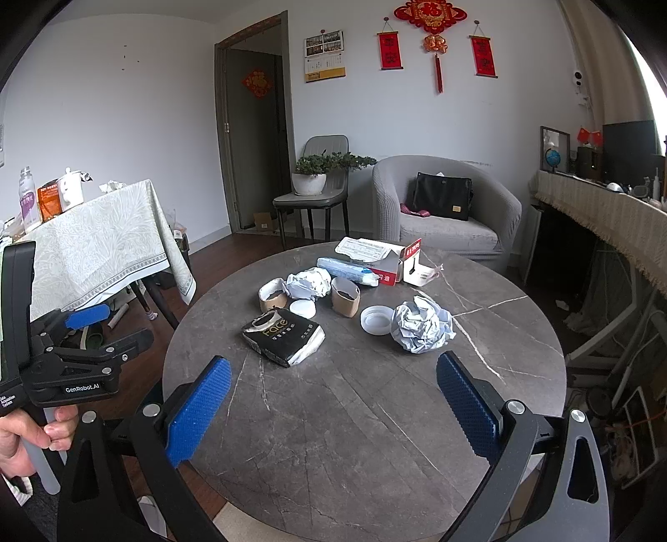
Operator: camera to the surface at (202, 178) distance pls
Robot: ~1.99 m.
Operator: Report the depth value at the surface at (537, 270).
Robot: ~1.17 m.
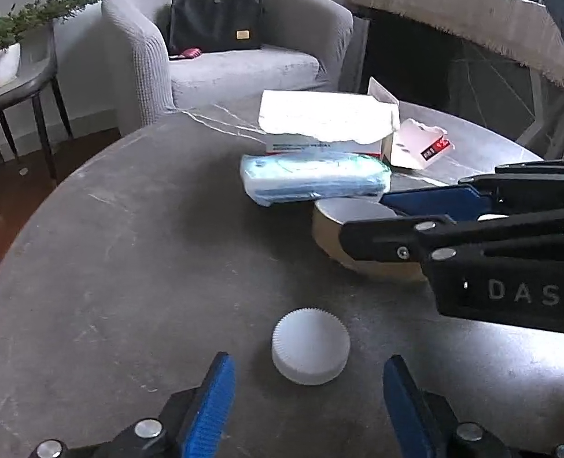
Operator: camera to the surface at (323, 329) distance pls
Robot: ~0.13 m.
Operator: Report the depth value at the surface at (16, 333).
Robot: ~0.13 m.
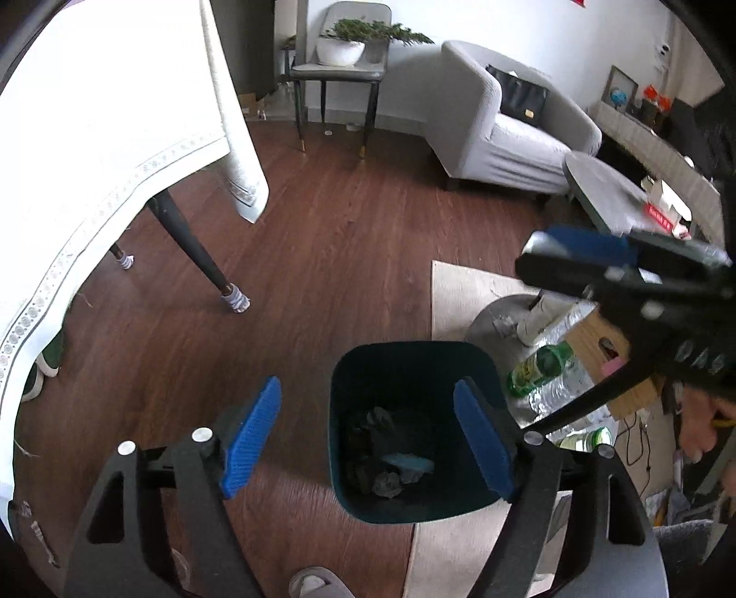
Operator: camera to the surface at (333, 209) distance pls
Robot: ~0.94 m.
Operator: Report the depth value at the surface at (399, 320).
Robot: ~0.71 m.
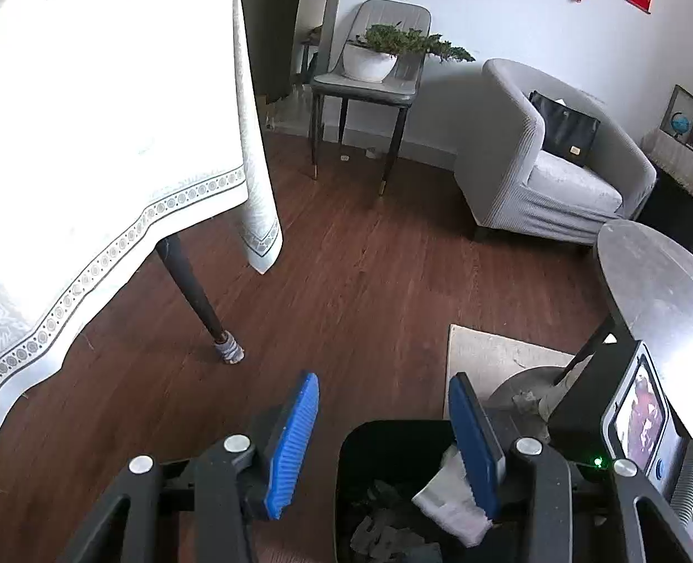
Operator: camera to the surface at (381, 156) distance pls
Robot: ~1.65 m.
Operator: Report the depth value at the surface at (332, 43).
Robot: ~1.39 m.
